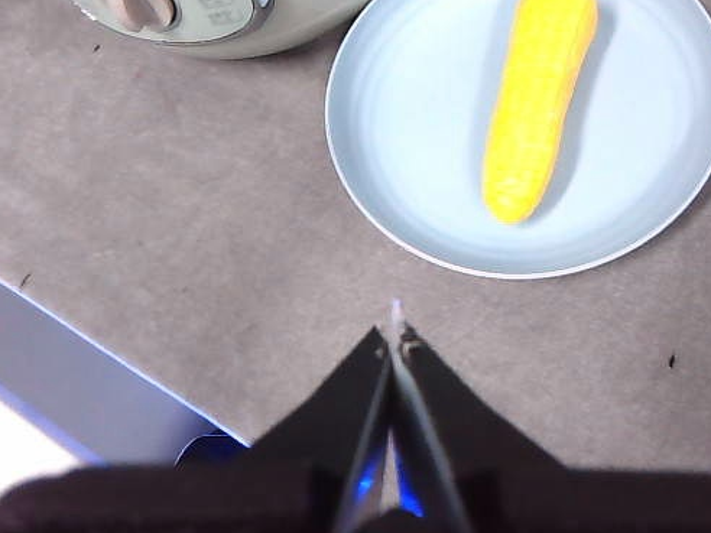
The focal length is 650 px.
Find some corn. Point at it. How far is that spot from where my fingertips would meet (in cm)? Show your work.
Where the fingertips would meet: at (392, 340), depth ≈ 13.4 cm
Corn: at (552, 32), depth ≈ 31.8 cm
Forward = object depth - fingertip depth = 31.8 - 13.4 = 18.4 cm
Right of the fingertips ≈ 7.8 cm
Down from the fingertips ≈ -11.5 cm
Distance = sqrt(forward^2 + right^2 + down^2) = sqrt(18.4^2 + 7.8^2 + (-11.5)^2) = 23.1 cm
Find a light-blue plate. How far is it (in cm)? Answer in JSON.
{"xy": [415, 78], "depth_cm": 36.8}
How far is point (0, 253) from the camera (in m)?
0.386
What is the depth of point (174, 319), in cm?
34.8
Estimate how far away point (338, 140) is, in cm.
34.5
